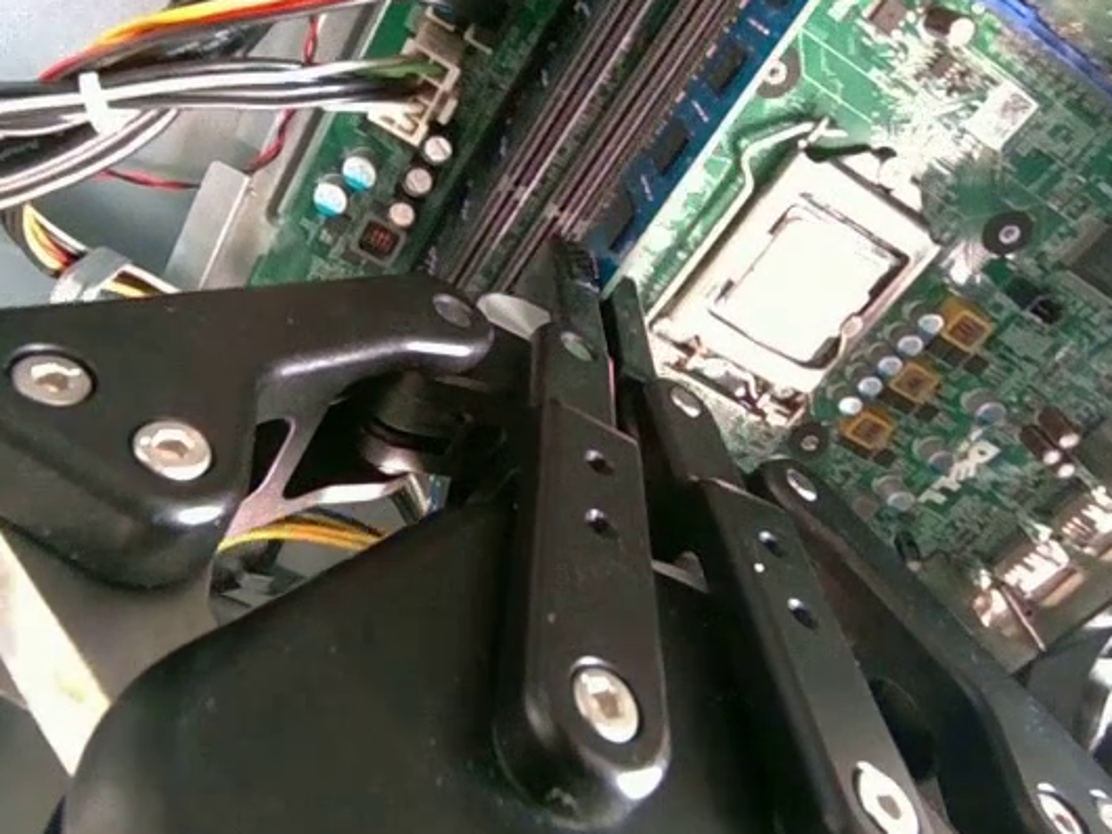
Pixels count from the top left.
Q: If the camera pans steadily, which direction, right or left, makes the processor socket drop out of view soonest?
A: Left.
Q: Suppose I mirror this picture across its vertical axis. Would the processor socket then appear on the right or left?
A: Left.
